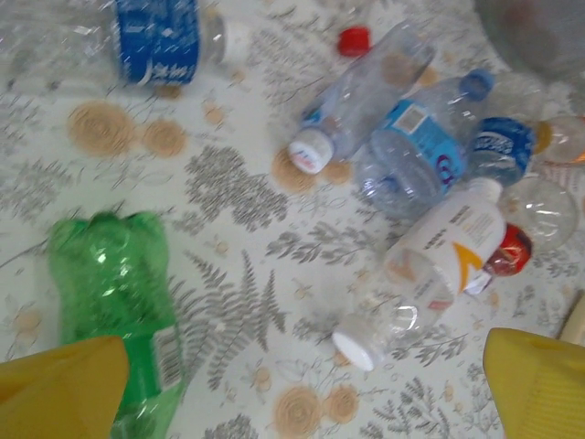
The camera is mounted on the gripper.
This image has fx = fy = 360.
To make the white-capped bottle at <430, 267>'s bounding box enclose the green translucent plastic bottle at <108, 260> as well, do you extend it on the left or right side? -> left
Turn the picture a quarter turn counterclockwise: would the green translucent plastic bottle at <108, 260> be below or above the white-capped bottle at <430, 267>? -> below
